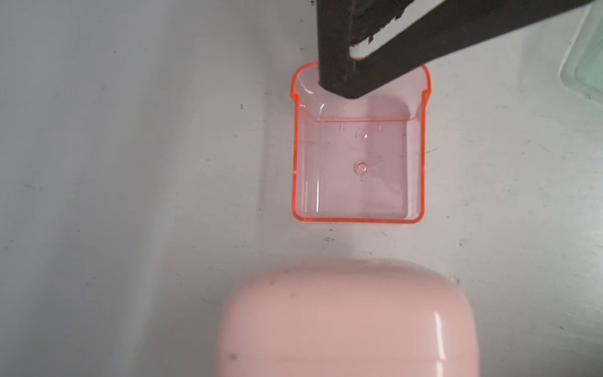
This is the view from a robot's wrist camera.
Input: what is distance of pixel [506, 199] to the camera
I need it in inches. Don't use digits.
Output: Six inches.
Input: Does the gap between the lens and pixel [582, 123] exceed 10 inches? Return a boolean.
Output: False
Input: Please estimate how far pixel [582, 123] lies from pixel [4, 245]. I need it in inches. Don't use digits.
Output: Twelve inches.
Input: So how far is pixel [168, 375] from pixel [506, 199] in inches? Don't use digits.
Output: Seven inches.
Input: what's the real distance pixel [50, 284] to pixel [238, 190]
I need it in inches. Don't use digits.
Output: Four inches.
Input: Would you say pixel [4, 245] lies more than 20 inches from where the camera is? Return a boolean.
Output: False
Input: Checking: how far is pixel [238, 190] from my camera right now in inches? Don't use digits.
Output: Seven inches.
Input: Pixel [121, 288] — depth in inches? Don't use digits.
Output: Seven inches.
